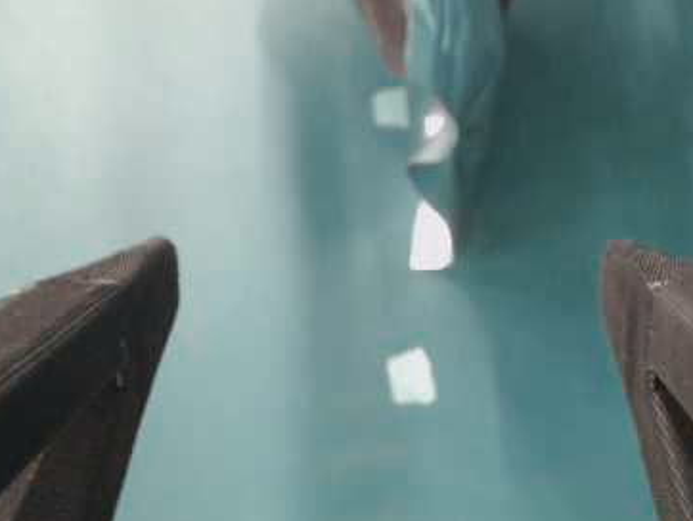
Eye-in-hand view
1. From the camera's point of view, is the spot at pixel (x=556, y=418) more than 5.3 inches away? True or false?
true
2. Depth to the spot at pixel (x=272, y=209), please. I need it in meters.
0.241 meters
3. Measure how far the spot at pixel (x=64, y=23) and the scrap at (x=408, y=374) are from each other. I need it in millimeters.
102 millimeters
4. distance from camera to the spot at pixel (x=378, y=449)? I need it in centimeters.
22.5 centimeters
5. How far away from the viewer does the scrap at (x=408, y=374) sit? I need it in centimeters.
22.9 centimeters
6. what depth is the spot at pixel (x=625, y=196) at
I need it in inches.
9.3 inches
